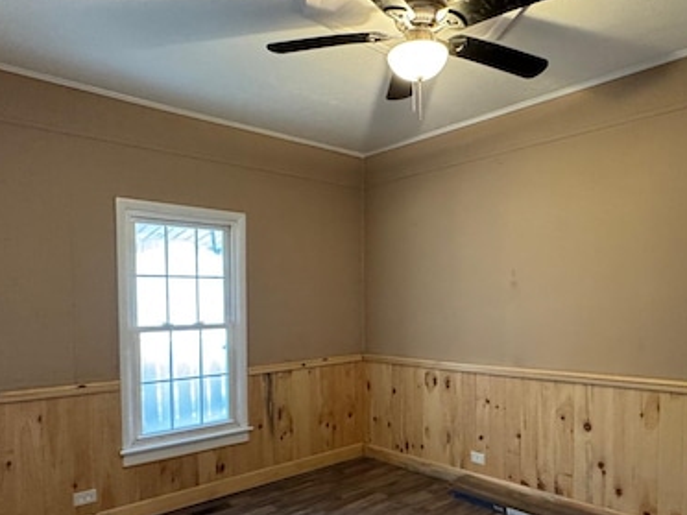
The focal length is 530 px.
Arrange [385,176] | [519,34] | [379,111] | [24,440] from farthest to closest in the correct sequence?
1. [385,176]
2. [379,111]
3. [24,440]
4. [519,34]

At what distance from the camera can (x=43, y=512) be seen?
10.9ft

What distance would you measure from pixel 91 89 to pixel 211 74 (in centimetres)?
84

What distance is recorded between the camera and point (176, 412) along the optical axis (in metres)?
3.94

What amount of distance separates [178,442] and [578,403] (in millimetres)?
2801

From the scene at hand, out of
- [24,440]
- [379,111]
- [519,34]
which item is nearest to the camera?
[519,34]

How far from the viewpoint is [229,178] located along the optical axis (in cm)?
430

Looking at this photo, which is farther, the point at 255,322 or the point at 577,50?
the point at 255,322

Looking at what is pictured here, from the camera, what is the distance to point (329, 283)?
4810mm

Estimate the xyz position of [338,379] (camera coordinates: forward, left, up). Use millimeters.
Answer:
(4781, 23, -1128)

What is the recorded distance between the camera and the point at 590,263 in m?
3.25

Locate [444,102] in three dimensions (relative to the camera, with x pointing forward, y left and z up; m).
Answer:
(3.75, -0.72, 1.04)

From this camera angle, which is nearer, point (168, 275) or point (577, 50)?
point (577, 50)

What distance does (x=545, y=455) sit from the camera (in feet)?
11.1

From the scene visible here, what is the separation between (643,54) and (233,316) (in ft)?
10.6

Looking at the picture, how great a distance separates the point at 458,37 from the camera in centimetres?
224

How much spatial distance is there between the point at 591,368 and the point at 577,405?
27 cm

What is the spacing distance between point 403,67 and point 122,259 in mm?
2426

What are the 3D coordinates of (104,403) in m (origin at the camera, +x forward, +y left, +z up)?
(3.62, 1.53, -0.98)

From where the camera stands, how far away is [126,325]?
12.3 ft

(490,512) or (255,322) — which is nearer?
(490,512)

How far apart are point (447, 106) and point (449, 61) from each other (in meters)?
0.68

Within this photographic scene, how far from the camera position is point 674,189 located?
288 cm
